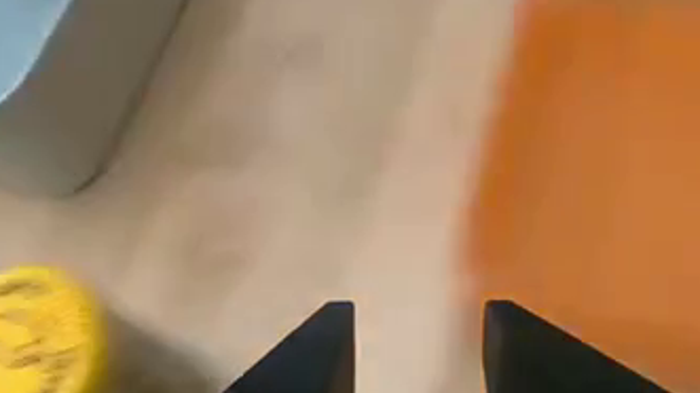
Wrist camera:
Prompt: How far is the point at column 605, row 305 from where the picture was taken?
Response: Maybe 27.2 centimetres.

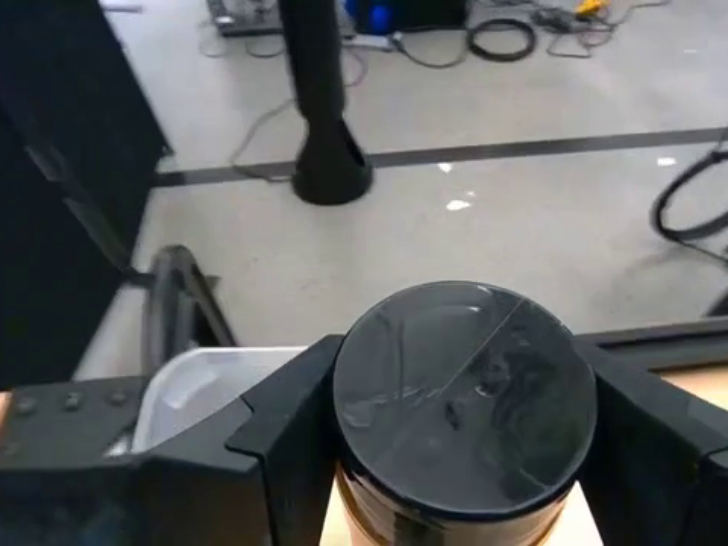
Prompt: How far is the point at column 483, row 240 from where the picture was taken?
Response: Maybe 137.8 centimetres.

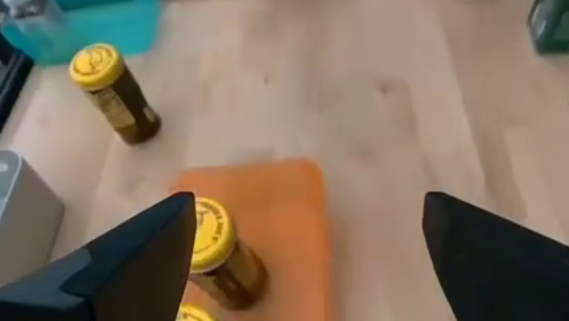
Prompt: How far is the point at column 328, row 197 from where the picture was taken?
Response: Maybe 39.4 centimetres.

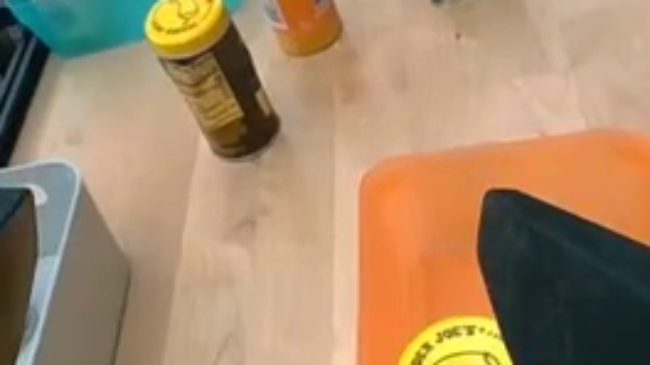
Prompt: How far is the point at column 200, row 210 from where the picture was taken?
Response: Maybe 49.5 centimetres.

